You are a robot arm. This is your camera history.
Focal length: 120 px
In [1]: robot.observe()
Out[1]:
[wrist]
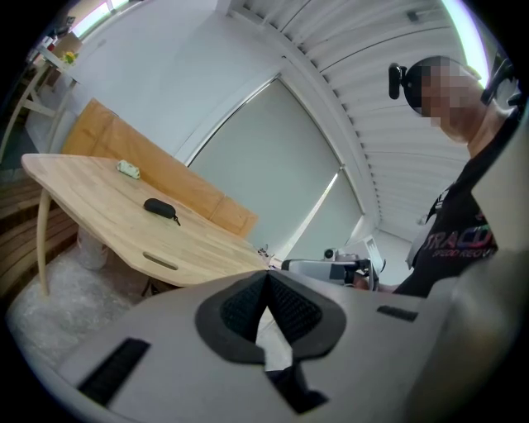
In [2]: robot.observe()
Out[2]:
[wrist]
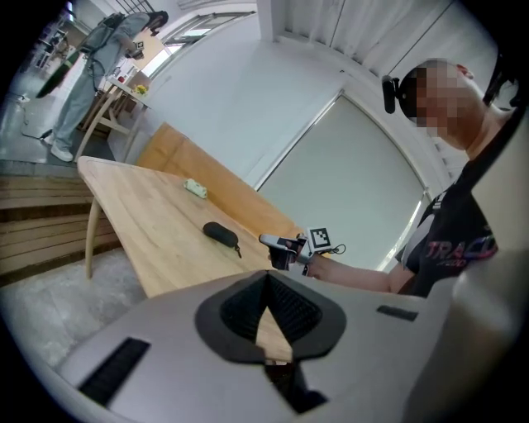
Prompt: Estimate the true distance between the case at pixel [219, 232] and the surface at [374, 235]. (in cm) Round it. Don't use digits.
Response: one hundred fifty-two centimetres

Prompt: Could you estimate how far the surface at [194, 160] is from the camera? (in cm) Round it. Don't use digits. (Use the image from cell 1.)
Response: one hundred one centimetres

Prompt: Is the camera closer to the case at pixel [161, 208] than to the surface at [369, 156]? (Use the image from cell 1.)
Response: yes

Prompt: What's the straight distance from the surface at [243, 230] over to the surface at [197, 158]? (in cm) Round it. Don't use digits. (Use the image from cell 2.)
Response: sixty-seven centimetres

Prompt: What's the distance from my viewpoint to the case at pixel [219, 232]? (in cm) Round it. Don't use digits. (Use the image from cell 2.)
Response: forty-nine centimetres

